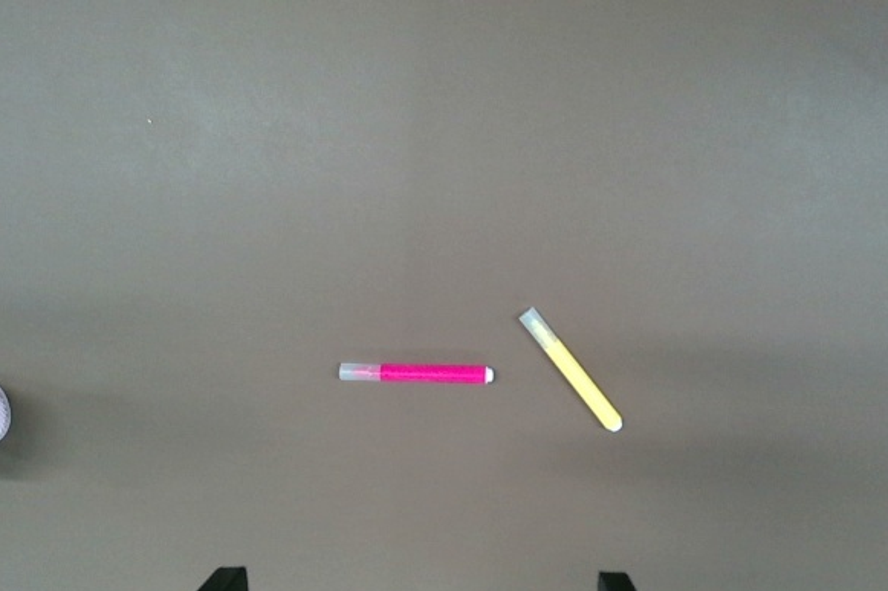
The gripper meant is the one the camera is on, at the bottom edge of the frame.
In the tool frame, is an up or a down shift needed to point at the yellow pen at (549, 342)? up
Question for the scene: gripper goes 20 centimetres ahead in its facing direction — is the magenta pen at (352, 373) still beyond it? yes
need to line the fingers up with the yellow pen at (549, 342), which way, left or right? right
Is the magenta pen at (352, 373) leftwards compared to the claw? yes
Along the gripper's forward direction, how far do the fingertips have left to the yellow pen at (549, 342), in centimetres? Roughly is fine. 34
